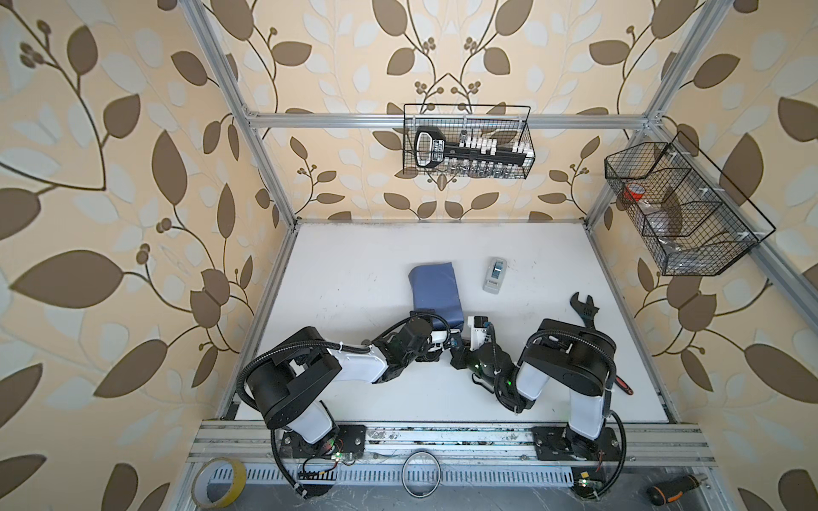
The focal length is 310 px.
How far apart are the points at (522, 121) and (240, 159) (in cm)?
84.2
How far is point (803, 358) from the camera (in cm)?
57.3
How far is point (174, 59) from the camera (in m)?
0.696
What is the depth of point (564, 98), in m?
0.895
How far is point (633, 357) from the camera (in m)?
0.903
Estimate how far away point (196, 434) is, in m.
0.772
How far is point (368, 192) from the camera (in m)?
1.156
